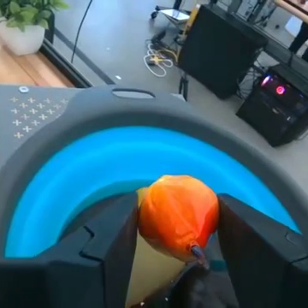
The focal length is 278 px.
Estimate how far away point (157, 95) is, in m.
0.22
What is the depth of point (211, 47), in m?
2.33
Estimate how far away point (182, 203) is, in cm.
9.6
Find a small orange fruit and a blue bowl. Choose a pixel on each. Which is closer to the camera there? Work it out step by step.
Small orange fruit: pixel (177, 208), depth ≈ 9.5 cm
Blue bowl: pixel (60, 183), depth ≈ 16.9 cm
Compare the depths: 9.5 < 16.9
Closer to the camera: small orange fruit
